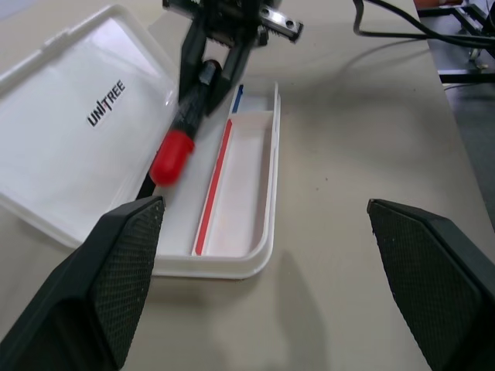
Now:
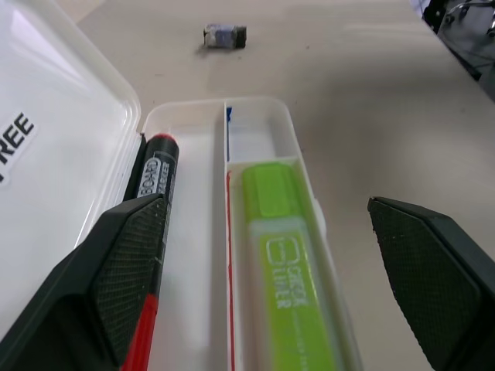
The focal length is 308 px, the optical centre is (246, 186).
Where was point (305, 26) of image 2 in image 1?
[318, 24]
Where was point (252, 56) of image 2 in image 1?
[270, 48]
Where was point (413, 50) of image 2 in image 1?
[398, 42]
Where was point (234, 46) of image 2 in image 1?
[258, 44]
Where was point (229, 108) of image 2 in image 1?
[241, 85]
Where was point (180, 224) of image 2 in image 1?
[201, 150]
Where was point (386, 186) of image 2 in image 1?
[333, 133]
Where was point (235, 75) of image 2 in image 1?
[254, 62]
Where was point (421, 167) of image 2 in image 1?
[363, 123]
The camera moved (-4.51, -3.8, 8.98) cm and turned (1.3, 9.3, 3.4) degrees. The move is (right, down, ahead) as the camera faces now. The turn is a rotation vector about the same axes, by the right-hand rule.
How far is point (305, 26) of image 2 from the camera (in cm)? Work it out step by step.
In image 1: (318, 24)
Lens distortion: small
Without the rotation = (318, 24) rotated by (-1.3, -9.3, -3.4) degrees = (257, 34)
Disparity in x = 257 - 305 = -48 px
Pixels from centre = 257 - 246 = 11 px
Depth = (focal length * move right - pixels from centre * move ahead) / disparity = (308 * (-4.51) - 11 * 8.98) / (-48) = (-1389.08 - 98.78) / (-48) = -1487.86 / (-48) = 31.0 cm
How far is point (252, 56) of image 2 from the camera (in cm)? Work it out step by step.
In image 1: (270, 48)
Lens distortion: small
Without the rotation = (270, 48) rotated by (-1.3, -9.3, -3.4) degrees = (212, 56)
Disparity in x = 212 - 252 = -40 px
Pixels from centre = 212 - 246 = -34 px
Depth = (focal length * move right - pixels from centre * move ahead) / disparity = (308 * (-4.51) - (-34) * 8.98) / (-40) = (-1389.08 - (-305.32)) / (-40) = -1083.76 / (-40) = 27.1 cm
